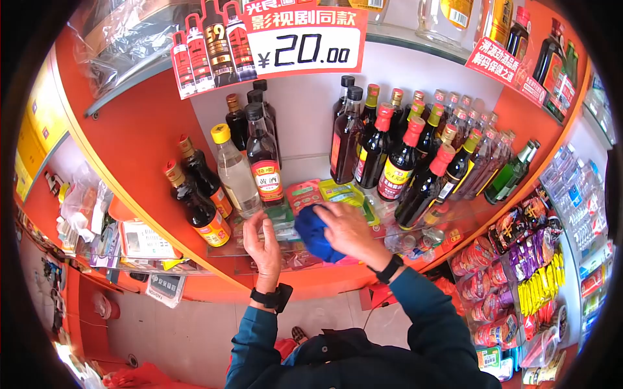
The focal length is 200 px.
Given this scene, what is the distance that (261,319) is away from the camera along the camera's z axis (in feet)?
1.09

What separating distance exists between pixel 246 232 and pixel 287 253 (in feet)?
1.32

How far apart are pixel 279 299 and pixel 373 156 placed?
0.40 meters

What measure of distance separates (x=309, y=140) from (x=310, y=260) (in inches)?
18.24

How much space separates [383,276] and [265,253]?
0.750ft

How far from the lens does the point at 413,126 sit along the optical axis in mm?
335

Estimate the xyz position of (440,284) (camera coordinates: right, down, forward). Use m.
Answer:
(0.768, 0.559, 0.985)

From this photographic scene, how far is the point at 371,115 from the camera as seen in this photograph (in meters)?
0.46

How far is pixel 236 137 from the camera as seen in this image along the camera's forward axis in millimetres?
439

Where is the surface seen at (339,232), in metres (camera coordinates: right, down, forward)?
(0.044, 0.074, 0.390)

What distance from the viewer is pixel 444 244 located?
0.82 metres

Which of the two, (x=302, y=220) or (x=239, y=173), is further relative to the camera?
(x=302, y=220)

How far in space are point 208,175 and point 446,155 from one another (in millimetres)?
456

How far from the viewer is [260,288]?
1.183 ft

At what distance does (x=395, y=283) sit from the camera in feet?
1.10

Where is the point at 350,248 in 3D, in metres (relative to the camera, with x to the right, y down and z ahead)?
(0.063, 0.105, 0.378)

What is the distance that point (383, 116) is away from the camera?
37.3 centimetres

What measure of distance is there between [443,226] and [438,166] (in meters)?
0.68

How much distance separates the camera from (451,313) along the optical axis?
24.5cm

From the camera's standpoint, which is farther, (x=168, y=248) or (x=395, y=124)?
(x=395, y=124)
